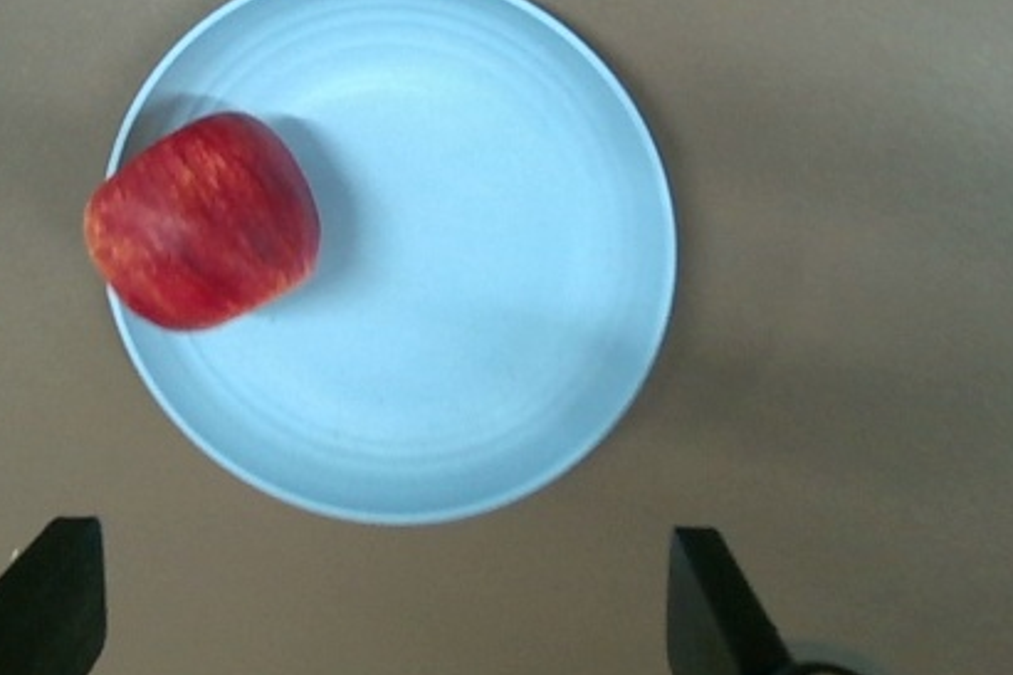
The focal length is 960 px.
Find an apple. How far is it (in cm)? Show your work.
Position in the image: (201, 231)
Edge pixels: (110, 283), (300, 169)
Span in the image = sqrt((300 - 110)^2 + (283 - 169)^2) = 222 px
True span ≈ 6.9 cm
Distance from the camera = focal length * true span / span in the image = 960 * 6.9 / 222 = 29.8 cm
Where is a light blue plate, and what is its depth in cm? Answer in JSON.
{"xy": [470, 337], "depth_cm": 35.4}
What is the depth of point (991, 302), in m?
0.341
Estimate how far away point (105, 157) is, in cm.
35.8
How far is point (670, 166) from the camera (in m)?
0.340
